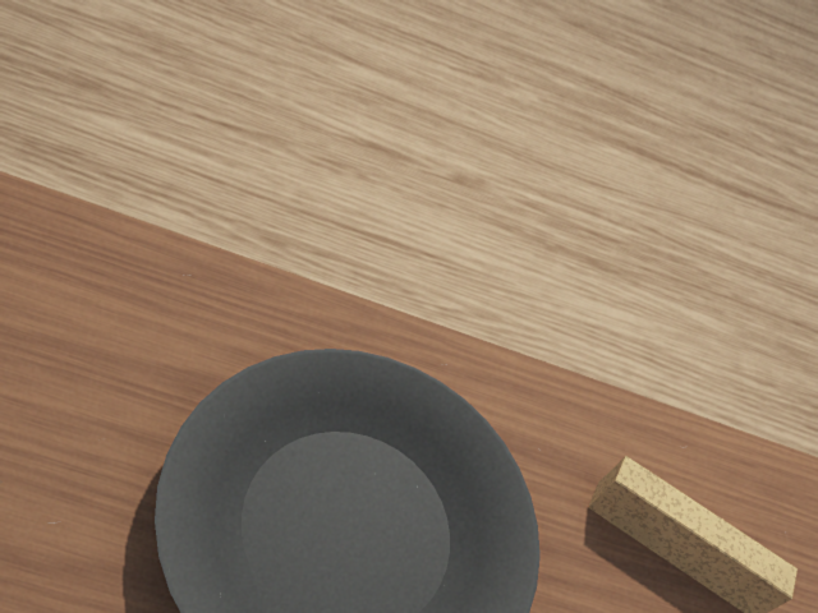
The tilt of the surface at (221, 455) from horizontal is 32 degrees.
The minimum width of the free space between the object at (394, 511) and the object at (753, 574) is 1.9 inches.
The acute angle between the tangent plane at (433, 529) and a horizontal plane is 0 degrees.
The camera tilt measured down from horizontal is 46 degrees.
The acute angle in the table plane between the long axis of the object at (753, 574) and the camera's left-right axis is 30 degrees.
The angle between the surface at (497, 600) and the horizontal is 31 degrees.
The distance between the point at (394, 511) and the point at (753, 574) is 7.7 inches.
